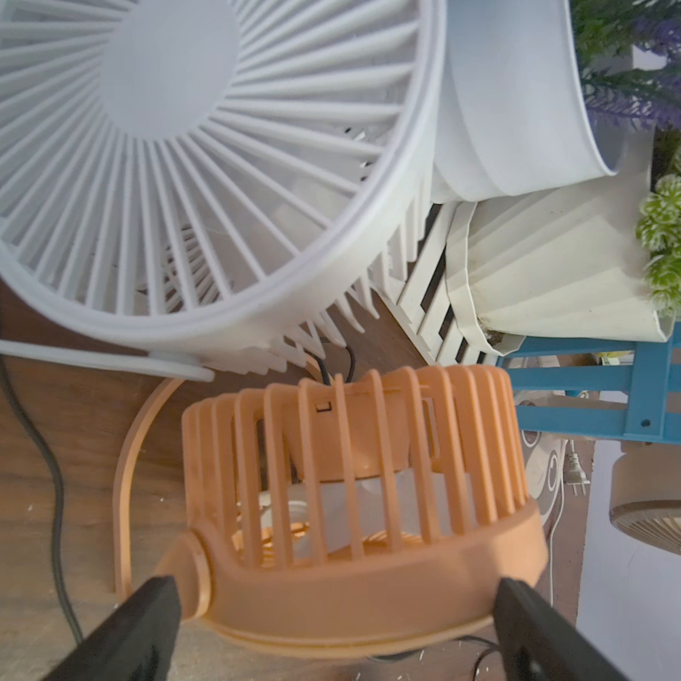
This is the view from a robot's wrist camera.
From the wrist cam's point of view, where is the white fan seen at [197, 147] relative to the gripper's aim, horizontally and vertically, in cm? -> Left by 3 cm, then up by 9 cm
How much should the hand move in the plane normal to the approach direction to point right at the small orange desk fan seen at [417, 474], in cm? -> Right by 2 cm, then up by 2 cm
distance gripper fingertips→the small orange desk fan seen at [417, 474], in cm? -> ~3 cm
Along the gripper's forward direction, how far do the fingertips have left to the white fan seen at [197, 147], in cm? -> ~5 cm
